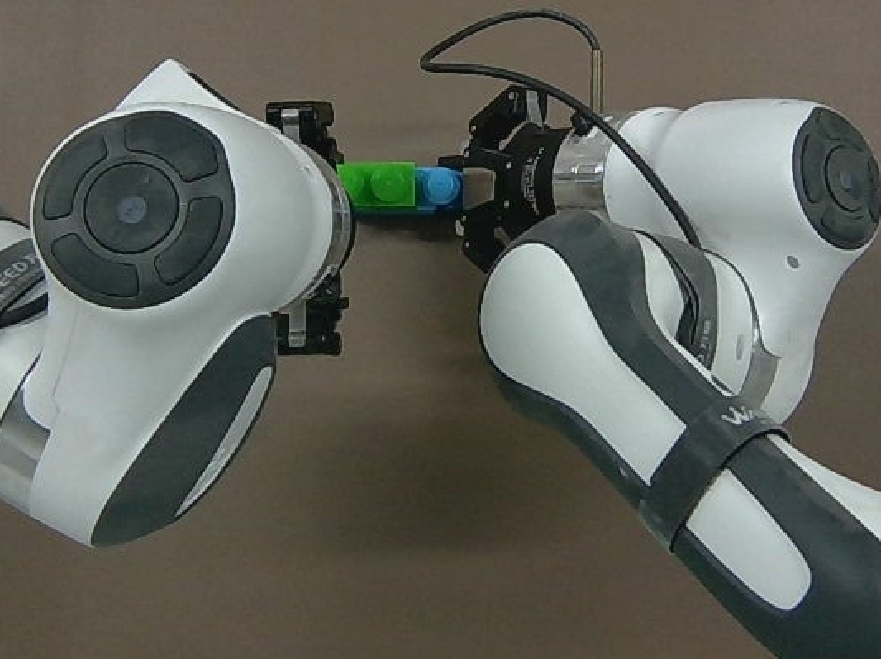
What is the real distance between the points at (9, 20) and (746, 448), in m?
0.683
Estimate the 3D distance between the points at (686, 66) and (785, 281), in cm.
35.6
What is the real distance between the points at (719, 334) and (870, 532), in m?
0.141
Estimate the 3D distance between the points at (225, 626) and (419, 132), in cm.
38.6
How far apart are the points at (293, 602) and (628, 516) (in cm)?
25.1
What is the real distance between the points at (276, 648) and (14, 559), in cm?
20.1
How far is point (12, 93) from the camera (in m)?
0.857
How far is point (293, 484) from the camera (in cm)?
83.7
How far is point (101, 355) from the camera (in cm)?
39.5
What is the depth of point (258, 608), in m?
0.819
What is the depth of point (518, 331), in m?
0.515
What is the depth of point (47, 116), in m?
0.860
